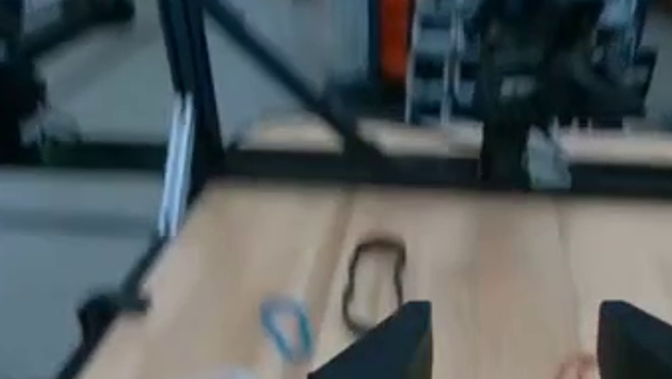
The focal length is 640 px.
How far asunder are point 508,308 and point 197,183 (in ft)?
1.33

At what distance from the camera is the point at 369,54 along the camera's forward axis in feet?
8.84

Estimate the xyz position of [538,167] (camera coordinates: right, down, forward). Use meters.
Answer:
(0.244, -0.027, 0.747)

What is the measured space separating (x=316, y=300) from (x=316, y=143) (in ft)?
0.97

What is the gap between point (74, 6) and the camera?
89.0 cm

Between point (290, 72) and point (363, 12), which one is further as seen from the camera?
point (363, 12)

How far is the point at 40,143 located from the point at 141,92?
2383 millimetres

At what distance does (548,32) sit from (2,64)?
0.53 m

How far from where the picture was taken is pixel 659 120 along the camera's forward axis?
8.347 feet

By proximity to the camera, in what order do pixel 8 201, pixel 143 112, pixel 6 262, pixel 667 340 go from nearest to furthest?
pixel 667 340, pixel 6 262, pixel 8 201, pixel 143 112

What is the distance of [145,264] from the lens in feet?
2.23

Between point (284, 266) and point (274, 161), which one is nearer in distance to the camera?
point (284, 266)

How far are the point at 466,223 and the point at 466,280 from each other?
0.335ft

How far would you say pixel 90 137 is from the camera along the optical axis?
0.86 metres

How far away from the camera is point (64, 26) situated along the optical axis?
872 mm

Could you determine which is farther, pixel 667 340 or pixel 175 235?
pixel 175 235

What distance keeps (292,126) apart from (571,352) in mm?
519

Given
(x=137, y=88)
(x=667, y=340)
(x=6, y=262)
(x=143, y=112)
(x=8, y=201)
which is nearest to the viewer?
(x=667, y=340)

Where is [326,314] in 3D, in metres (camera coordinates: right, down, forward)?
(-0.007, 0.115, 0.595)

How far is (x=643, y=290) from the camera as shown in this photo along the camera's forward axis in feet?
1.92

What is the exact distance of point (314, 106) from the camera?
767 mm

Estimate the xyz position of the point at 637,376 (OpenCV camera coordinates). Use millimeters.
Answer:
(41, 26, 81)

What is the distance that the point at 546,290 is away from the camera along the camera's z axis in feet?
1.97
